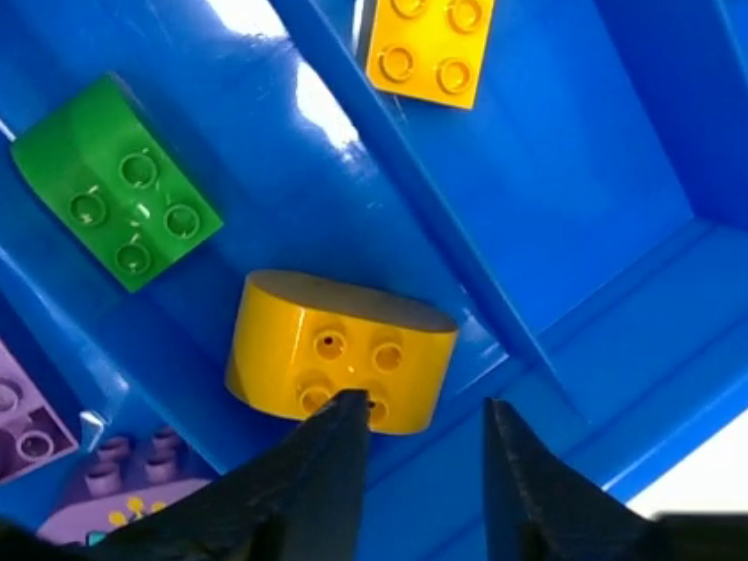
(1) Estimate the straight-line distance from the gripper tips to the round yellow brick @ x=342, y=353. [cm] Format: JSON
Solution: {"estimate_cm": 4.2}
